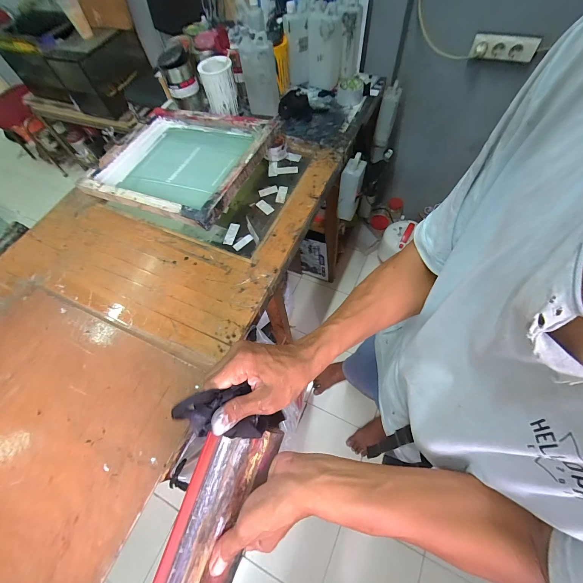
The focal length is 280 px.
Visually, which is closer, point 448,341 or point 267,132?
point 448,341

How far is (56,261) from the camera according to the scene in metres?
0.723

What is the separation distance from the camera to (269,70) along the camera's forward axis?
0.905m

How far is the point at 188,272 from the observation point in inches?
26.97

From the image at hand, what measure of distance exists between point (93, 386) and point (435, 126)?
1651 millimetres

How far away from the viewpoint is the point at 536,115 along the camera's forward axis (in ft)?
0.692

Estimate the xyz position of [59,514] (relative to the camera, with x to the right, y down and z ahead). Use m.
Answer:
(-0.393, 0.378, 0.467)

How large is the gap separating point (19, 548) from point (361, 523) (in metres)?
0.581

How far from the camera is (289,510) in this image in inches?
10.63

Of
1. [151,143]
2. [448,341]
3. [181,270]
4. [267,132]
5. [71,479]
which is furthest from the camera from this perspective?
[151,143]

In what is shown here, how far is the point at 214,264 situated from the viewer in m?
0.692

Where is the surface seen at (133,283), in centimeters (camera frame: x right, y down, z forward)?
(-39.1, -2.0, 68.2)

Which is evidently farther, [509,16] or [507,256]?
[509,16]

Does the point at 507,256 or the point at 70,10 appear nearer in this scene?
the point at 507,256

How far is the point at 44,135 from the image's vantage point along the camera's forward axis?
1786 millimetres

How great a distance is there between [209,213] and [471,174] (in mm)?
545

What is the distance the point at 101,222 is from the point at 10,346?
0.374 meters

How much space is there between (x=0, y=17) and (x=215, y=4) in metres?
1.305

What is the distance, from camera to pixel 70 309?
0.658 metres

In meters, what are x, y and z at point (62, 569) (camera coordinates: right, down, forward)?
(-0.359, 0.436, 0.433)

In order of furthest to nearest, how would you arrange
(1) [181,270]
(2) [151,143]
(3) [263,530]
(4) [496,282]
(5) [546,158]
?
(2) [151,143], (1) [181,270], (3) [263,530], (4) [496,282], (5) [546,158]

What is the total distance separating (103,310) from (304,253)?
35.51 inches

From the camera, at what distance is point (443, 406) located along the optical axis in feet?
1.001
